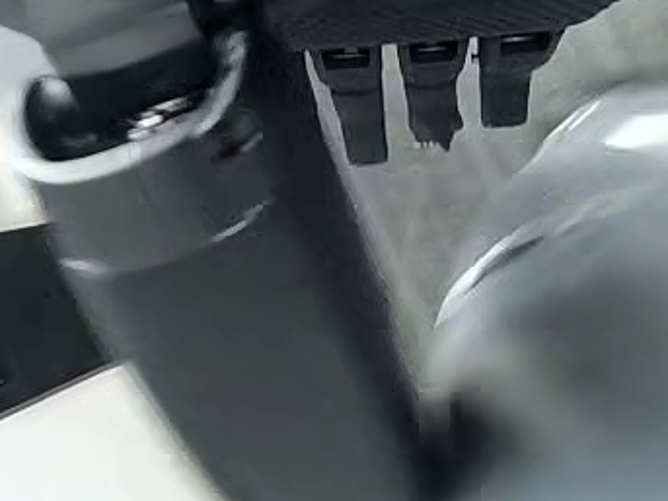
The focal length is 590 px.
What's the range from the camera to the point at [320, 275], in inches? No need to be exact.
3 in

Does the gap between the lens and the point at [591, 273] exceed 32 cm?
nope

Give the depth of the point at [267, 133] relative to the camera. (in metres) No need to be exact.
0.06 m

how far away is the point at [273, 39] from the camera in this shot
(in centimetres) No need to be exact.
6 cm

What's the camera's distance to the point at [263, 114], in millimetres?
60 mm

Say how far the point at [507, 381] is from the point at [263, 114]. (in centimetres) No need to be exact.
8 cm

